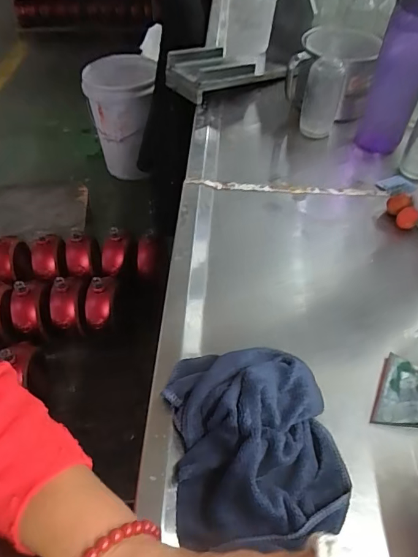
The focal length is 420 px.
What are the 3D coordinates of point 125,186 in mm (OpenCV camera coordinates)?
(-365, -371, 1964)

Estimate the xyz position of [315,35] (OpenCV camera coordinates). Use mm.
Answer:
(175, -384, 803)

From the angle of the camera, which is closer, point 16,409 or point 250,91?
point 16,409

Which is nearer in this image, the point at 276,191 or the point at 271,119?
the point at 276,191

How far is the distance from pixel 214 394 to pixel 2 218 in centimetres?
150.3

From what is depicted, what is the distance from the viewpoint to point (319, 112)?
742mm

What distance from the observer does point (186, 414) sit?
0.344 m

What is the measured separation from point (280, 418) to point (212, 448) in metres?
0.062

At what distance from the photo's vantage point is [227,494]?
0.963 ft

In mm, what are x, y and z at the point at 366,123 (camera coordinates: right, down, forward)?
(256, -237, 761)

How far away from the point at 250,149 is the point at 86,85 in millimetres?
1164

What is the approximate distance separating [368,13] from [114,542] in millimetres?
1029

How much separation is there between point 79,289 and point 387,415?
696 millimetres

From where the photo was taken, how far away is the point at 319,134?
75.8cm

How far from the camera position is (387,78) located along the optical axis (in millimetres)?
694

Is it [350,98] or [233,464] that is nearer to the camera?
[233,464]

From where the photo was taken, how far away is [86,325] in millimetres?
924

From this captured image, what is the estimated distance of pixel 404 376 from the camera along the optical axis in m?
0.405

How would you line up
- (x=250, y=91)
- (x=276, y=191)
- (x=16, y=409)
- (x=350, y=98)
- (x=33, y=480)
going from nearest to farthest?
(x=33, y=480) → (x=16, y=409) → (x=276, y=191) → (x=350, y=98) → (x=250, y=91)

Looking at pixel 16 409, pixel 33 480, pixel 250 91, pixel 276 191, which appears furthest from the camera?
pixel 250 91

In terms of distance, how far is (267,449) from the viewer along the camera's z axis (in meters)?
0.324

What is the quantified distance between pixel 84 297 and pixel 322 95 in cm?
56.7

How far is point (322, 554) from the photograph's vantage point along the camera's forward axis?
0.590 ft
